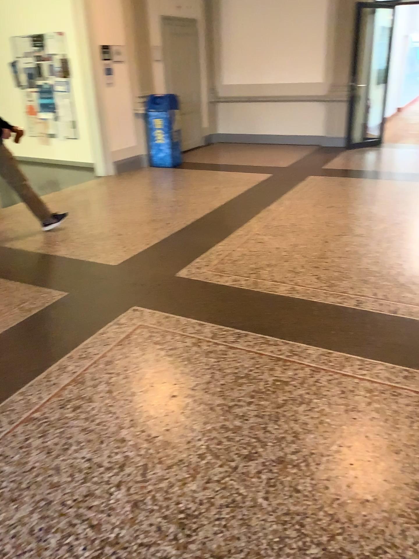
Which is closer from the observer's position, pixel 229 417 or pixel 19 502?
pixel 19 502

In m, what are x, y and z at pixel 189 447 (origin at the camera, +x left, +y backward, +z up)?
(0.08, -1.94, -0.73)

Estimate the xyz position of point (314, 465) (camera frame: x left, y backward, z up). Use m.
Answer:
(-0.42, -1.83, -0.75)

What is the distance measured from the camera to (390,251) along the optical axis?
3836 millimetres

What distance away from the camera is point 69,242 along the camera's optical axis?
14.3 ft

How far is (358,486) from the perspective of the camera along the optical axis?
1728 mm

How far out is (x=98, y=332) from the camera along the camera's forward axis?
2.82 meters

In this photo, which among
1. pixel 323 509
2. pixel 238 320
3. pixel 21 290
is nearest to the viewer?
pixel 323 509

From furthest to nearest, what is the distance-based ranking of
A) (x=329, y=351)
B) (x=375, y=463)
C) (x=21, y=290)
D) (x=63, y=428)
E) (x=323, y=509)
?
1. (x=21, y=290)
2. (x=329, y=351)
3. (x=63, y=428)
4. (x=375, y=463)
5. (x=323, y=509)

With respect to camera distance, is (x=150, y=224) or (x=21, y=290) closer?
(x=21, y=290)

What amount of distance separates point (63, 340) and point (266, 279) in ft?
4.88

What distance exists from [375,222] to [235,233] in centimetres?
139

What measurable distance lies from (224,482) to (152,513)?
29 centimetres

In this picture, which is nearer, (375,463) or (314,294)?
(375,463)

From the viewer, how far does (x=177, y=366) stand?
97.1 inches

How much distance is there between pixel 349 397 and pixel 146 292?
1618 millimetres

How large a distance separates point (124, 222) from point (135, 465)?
3267 millimetres

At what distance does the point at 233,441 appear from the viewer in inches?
77.3

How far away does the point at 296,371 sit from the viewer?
2.39m

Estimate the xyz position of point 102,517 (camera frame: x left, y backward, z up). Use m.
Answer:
(0.38, -1.65, -0.87)

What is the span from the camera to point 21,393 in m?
2.30

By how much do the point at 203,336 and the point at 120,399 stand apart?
0.68m

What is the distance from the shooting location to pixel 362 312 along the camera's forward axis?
9.55 ft
